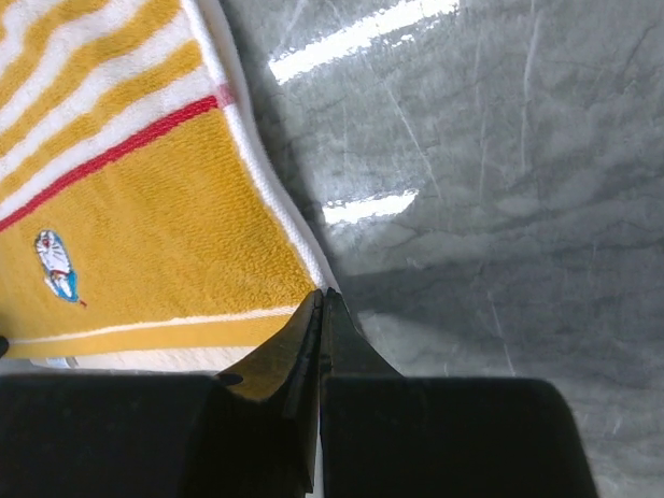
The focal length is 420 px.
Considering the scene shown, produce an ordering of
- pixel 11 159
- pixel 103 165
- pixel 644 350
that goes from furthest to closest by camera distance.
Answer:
pixel 11 159 > pixel 103 165 > pixel 644 350

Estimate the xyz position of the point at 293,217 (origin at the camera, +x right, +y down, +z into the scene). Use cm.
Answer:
(-1.3, -1.0, 14.2)

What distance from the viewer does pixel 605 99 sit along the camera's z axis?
0.298 ft

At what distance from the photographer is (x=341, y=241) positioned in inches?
5.69

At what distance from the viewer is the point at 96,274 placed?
0.222m

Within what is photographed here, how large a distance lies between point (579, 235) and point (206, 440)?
4.08 inches

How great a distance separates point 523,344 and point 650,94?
0.074 meters

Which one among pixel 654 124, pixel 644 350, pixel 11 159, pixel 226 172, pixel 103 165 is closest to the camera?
pixel 654 124

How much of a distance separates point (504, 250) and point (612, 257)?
2.6 centimetres

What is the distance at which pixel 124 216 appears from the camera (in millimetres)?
187

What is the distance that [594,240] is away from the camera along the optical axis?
0.104m

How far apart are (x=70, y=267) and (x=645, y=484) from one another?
0.885ft

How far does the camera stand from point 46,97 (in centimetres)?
17.6

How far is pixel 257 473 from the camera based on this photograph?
2.08 inches

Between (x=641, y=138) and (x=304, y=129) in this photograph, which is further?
(x=304, y=129)

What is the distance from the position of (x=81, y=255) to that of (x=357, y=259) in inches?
6.23

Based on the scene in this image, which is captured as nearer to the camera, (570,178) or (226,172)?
(570,178)

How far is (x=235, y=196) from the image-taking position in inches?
5.82

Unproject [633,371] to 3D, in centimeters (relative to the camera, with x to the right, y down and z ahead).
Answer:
(8.3, 3.4, 11.4)

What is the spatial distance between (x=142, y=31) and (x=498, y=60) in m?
0.111

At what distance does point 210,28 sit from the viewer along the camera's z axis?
0.125m

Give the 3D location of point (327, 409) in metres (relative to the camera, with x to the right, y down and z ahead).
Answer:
(0.000, 0.013, 0.033)
